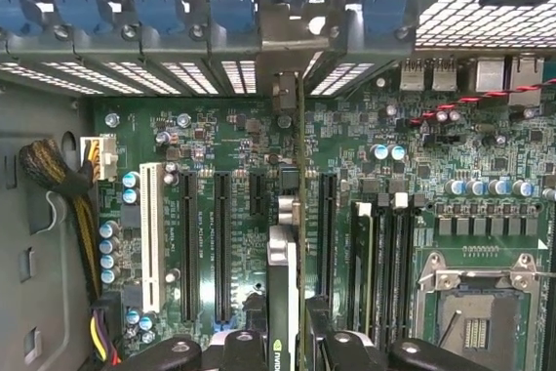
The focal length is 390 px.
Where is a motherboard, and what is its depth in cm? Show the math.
Location: (431, 210)
Endpoints: (99, 200), (551, 235)
Size in the image = sqrt((551 - 99)^2 + (235 - 200)^2) = 453 px
Real size ≈ 27.5 cm
Distance from the camera = focal length * real size / size in the image = 390 * 27.5 / 453 = 23.7 cm
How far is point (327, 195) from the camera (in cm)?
22.5
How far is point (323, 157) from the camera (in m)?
0.228
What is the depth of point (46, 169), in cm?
15.8
